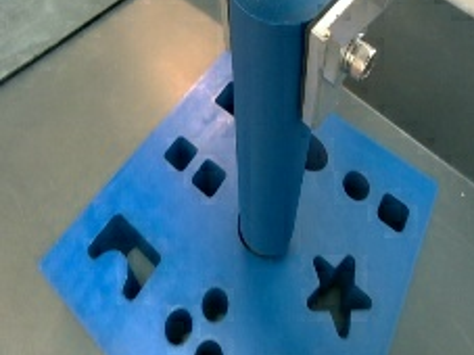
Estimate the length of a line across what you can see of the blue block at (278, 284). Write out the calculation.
Real span ~ 22.5 cm
Endpoints: (116, 178), (385, 354)
Apparent span = sqrt((385 - 116)**2 + (354 - 178)**2) = 321 px
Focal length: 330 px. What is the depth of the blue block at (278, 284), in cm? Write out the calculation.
Depth = focal length * real span / apparent span = 330 * 22.5 / 321 = 23.1 cm
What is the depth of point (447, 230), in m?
0.311
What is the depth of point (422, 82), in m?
0.332
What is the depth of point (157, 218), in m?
0.254
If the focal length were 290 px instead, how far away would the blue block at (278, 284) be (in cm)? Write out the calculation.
Depth = focal length * real span / apparent span = 290 * 22.5 / 321 = 20.3 cm
